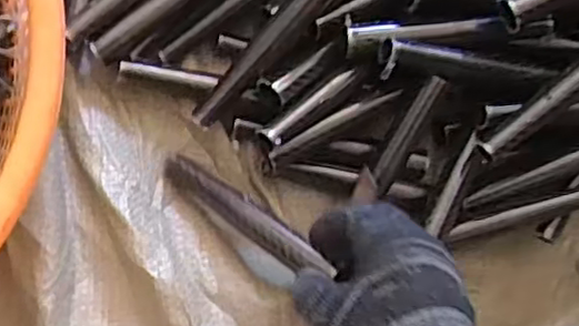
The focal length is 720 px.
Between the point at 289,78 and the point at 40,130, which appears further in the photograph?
the point at 289,78

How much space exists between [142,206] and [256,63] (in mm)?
125

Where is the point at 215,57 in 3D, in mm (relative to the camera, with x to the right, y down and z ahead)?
(-57, -79, 542)

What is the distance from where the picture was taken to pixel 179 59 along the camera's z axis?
52.6 cm

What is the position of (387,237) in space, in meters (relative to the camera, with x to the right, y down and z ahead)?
(0.054, 0.042, 0.408)

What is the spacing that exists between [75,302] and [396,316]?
0.22 meters

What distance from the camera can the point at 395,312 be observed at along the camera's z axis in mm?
392

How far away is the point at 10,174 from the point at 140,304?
0.418 feet

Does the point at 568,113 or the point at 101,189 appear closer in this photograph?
the point at 101,189

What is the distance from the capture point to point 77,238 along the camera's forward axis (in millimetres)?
483

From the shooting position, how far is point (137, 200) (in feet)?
1.59

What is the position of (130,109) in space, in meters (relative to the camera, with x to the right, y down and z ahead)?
(-0.117, -0.039, 0.521)

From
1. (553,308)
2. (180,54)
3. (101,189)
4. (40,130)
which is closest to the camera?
(40,130)

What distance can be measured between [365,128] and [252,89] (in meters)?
0.09

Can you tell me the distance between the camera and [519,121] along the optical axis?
1.680ft

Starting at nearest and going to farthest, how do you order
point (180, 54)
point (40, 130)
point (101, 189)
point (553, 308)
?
1. point (40, 130)
2. point (101, 189)
3. point (180, 54)
4. point (553, 308)

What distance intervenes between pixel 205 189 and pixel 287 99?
8.5 centimetres

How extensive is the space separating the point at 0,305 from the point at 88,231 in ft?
0.30

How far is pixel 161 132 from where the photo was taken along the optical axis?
1.728ft

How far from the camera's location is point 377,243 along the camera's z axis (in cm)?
40.9

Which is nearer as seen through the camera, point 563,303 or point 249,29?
point 249,29

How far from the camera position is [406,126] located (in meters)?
0.53

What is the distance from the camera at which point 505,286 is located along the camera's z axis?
581 mm
